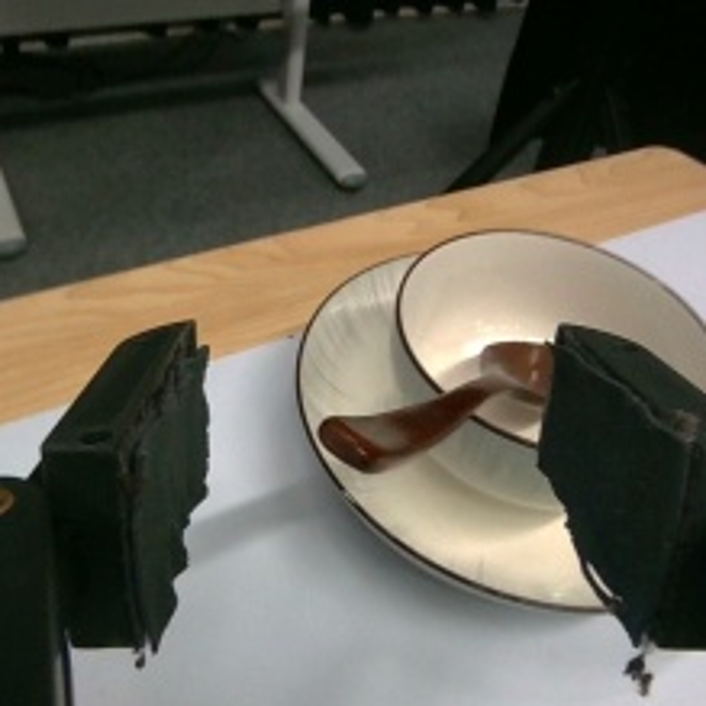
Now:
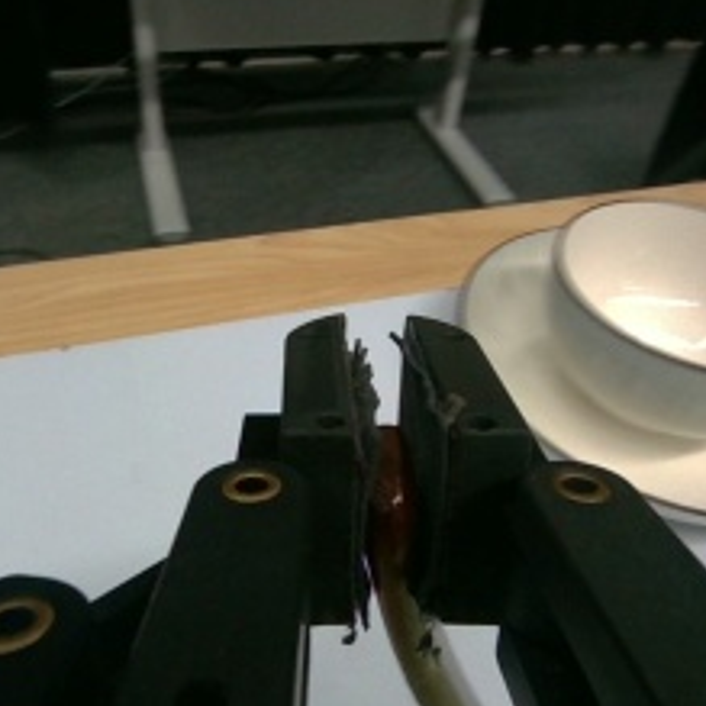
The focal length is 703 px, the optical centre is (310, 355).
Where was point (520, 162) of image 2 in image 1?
[368, 132]
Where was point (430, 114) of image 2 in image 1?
[273, 89]
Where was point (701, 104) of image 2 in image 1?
[532, 68]
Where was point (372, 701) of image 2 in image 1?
out of view
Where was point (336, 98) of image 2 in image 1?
[174, 76]
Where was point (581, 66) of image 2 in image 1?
[418, 29]
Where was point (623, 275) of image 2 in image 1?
[474, 315]
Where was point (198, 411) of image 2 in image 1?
out of view
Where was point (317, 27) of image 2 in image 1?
[142, 3]
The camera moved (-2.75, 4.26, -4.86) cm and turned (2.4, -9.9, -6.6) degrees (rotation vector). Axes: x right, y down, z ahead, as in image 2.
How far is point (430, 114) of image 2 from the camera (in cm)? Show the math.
Match in image 1: (273, 89)
Lens distortion: small
With the camera's turn undone = (273, 89) rotated by (-2.4, 9.9, 6.6) degrees = (423, 124)
Disparity in y = 124 - 114 = 10 px
Pixels from centre = 124 - 355 = -231 px
Depth = (focal length × move down - pixels from centre × move ahead) / disparity = (703 × 4.26 - (-231) × (-4.86)) / 10 = (2994.78 - 1122.66) / 10 = 1872.12 / 10 = 187.2 cm
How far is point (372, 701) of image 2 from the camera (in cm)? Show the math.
Match in image 1: out of view, so can't triangulate
Depth ≈ 22.2 cm
